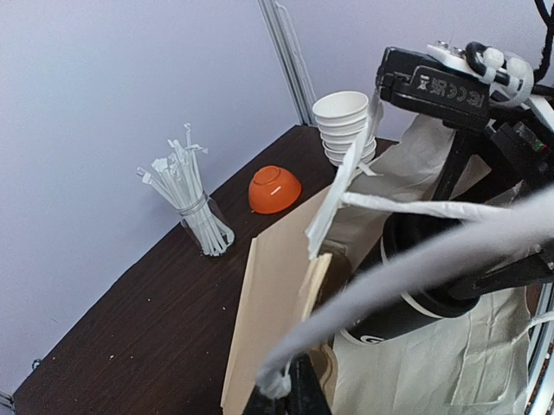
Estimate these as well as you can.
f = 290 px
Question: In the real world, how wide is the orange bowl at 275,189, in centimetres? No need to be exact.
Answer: 11 cm

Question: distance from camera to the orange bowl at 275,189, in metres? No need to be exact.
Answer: 0.57 m

